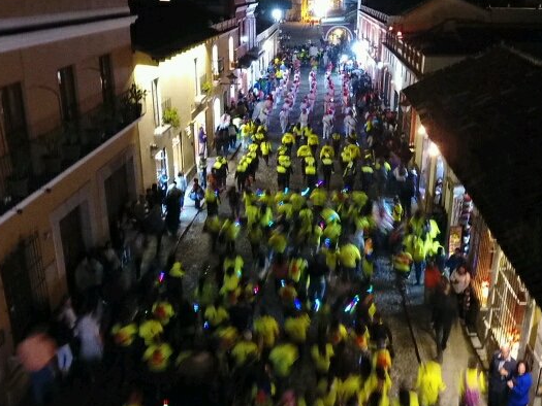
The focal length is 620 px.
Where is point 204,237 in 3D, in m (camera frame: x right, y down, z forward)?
(-1.88, 1.00, 18.08)

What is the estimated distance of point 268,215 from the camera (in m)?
15.6

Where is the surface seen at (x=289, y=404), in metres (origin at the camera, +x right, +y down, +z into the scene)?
(0.27, 2.87, 8.88)

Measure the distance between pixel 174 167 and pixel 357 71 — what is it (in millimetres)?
29490

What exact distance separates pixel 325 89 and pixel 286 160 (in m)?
23.8

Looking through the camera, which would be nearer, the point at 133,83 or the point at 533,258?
the point at 533,258

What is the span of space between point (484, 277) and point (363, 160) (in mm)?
7996

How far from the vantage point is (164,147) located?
2098 cm

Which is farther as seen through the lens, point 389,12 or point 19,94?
point 389,12

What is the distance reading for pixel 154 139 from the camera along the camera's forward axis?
19924 mm

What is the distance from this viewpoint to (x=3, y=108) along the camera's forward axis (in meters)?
11.5

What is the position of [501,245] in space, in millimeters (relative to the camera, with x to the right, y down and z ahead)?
(3356, 624, 8946)

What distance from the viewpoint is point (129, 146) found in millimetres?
17622

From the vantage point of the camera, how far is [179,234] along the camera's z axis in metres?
18.4

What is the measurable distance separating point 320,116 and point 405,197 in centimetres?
1547

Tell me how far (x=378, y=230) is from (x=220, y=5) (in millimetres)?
22426

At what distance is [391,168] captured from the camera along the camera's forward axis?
834 inches

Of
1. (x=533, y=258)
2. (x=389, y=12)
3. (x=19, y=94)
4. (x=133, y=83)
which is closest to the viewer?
(x=533, y=258)

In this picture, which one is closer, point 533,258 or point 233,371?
point 533,258

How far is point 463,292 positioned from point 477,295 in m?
0.82

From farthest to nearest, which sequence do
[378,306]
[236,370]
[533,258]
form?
[378,306] > [236,370] > [533,258]

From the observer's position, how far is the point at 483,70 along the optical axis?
61.8ft

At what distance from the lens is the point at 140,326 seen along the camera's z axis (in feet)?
35.0
